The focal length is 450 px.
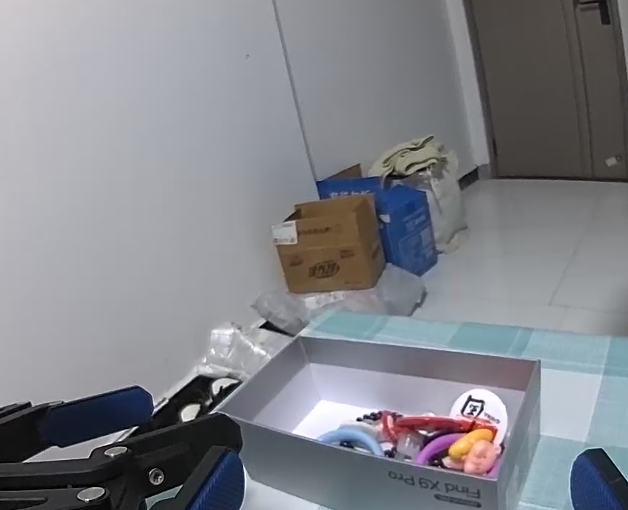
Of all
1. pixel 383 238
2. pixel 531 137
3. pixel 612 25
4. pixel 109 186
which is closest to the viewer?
pixel 109 186

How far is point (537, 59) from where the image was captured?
81.26 inches

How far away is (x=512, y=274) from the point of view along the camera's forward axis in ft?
4.476

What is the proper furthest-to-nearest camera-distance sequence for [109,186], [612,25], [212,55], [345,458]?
[612,25] > [212,55] > [109,186] > [345,458]

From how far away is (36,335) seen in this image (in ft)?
2.796

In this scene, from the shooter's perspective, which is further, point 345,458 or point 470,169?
point 470,169

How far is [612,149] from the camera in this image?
197.3 centimetres

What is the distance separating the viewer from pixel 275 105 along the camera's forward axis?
135.4 centimetres

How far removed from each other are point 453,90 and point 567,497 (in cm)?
239.3

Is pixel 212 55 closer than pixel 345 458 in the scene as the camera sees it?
No

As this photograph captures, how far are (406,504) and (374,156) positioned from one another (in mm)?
1649

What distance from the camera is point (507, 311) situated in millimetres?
1166

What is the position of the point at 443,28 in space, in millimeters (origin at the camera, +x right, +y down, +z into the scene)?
(624, -1249, 2172)

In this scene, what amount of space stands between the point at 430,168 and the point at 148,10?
1028 millimetres

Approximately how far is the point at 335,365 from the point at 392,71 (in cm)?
176.0

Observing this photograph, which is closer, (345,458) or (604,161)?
(345,458)

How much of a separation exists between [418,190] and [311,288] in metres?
0.509

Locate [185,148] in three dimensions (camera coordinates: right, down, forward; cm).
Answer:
(-33.8, -28.1, 113.2)

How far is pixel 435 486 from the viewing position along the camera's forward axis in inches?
7.21

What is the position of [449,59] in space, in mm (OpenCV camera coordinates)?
(669, -1074, 2218)

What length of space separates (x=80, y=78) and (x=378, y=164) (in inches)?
40.97

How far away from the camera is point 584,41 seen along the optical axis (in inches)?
72.81

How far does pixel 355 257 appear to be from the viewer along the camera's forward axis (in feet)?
3.959
